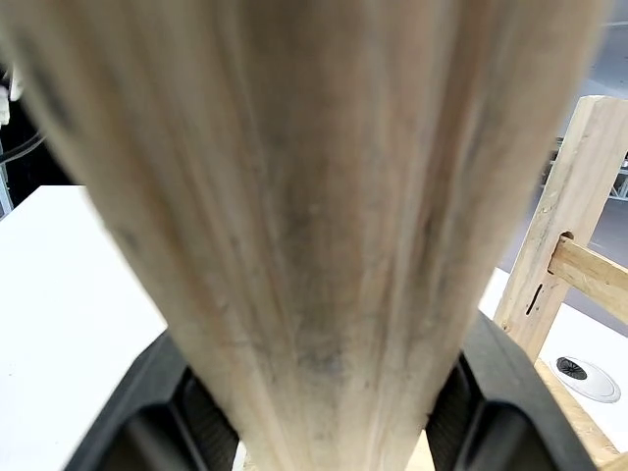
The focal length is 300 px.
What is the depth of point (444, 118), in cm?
5.1
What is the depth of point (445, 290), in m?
0.061
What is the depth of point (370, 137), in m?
0.052
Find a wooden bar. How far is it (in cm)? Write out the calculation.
Pixel: (526, 303)
Endpoints: (535, 213), (591, 235)
Size in pixels = √((591 − 535)² + (235 − 213)²) = 60 px
True size ≈ 4.6 cm
Depth = focal length × true size ÷ size in pixels = 300 × 4.6 ÷ 60 = 23.0 cm
